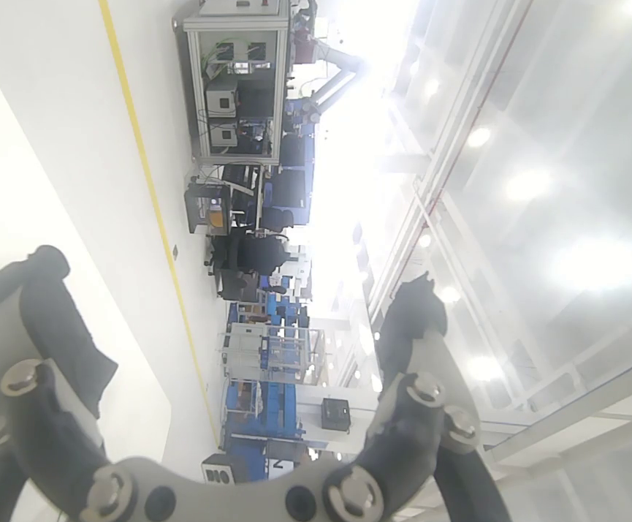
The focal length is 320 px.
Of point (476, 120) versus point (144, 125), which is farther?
point (476, 120)

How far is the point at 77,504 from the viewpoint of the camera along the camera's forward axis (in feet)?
0.17

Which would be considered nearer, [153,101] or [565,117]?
[153,101]

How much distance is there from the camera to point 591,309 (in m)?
4.14

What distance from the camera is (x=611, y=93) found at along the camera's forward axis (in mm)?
3925

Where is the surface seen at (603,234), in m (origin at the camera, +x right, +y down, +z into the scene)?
(2.615, -0.241, 3.891)

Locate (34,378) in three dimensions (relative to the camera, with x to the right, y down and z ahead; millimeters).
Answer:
(-67, 28, 63)

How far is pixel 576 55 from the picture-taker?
169.25 inches

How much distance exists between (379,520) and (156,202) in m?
2.53

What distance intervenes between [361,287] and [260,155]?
446.5cm

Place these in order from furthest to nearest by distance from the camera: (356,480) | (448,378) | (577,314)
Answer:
(577,314), (448,378), (356,480)

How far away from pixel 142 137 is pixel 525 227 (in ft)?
15.44

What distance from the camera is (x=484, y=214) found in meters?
5.50

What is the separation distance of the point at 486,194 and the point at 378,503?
5920 mm

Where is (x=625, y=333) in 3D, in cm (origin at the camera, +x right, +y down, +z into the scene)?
(275.4, 69.2, 381.6)

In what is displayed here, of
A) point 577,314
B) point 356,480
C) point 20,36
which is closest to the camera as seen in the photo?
point 356,480

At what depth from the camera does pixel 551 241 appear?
4517mm

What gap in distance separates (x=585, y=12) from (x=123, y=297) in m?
5.29

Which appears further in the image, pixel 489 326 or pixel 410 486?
pixel 489 326

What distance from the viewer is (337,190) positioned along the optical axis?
20.895 feet

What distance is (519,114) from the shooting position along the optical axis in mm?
4995

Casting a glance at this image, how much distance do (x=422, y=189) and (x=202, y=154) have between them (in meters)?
4.41

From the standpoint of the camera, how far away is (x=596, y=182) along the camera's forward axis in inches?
159.04
